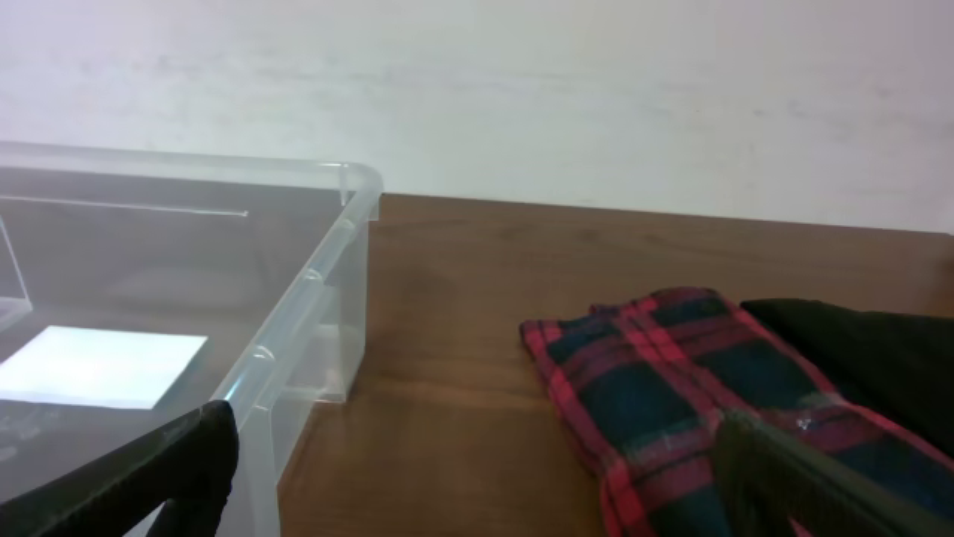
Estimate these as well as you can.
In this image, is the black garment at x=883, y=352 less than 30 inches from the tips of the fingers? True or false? True.
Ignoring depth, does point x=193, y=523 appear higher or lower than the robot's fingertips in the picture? Lower.
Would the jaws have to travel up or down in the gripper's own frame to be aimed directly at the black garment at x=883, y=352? Down.
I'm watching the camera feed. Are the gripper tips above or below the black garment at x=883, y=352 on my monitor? Below.
